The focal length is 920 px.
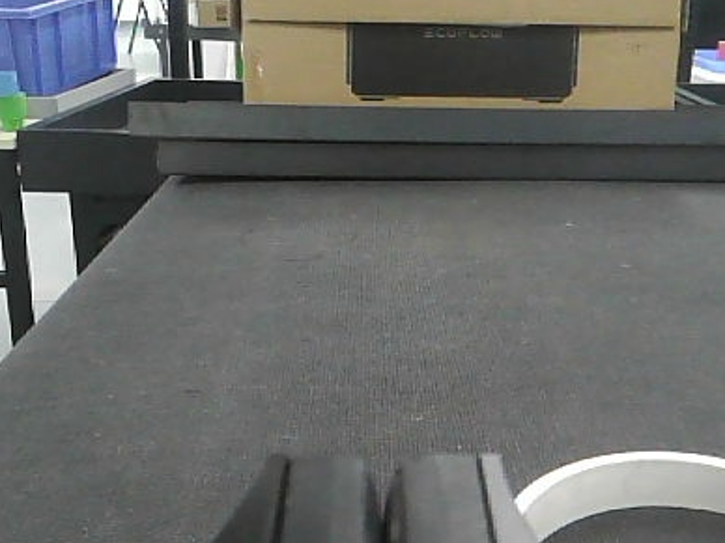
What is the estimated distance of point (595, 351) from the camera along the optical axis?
571 mm

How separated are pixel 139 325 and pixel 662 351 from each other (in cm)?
33.5

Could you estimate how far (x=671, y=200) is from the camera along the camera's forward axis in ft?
3.00

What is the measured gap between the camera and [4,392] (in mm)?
522

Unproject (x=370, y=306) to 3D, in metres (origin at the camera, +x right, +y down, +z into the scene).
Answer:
(0.006, 0.025, 0.639)

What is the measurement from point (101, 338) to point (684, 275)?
1.404ft

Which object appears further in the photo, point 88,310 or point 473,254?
point 473,254

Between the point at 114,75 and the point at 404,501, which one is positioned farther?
the point at 114,75

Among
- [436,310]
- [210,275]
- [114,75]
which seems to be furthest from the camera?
[114,75]

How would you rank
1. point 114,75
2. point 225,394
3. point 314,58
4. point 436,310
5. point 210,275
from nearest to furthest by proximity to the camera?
point 225,394 → point 436,310 → point 210,275 → point 314,58 → point 114,75

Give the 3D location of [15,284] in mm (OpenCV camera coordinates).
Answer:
(-564, 21, 1511)

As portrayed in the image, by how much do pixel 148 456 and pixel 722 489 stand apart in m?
0.27

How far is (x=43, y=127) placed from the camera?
1388 mm

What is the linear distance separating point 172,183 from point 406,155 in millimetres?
250

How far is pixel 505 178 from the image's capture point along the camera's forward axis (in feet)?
3.23

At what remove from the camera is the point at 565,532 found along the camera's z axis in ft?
1.29

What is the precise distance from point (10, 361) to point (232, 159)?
454 mm

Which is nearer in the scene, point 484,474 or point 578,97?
point 484,474

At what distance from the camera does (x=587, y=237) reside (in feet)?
2.61

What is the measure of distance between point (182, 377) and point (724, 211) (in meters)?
0.57

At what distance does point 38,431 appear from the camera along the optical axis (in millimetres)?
479

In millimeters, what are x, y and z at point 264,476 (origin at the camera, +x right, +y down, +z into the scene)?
(-11, 23, 105)

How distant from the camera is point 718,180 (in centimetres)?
98.2
